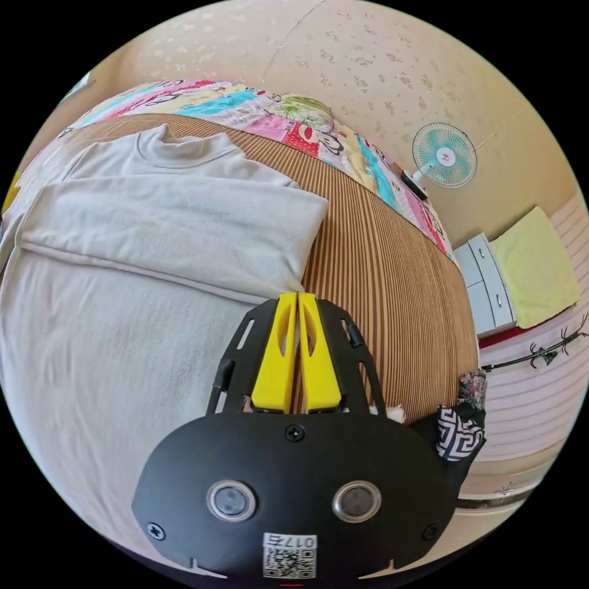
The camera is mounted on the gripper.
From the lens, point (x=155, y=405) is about 0.08 metres away.
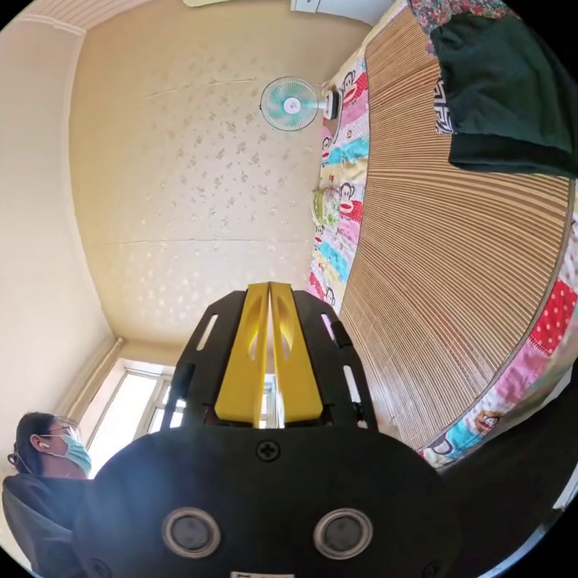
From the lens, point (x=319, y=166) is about 1.28 metres away.
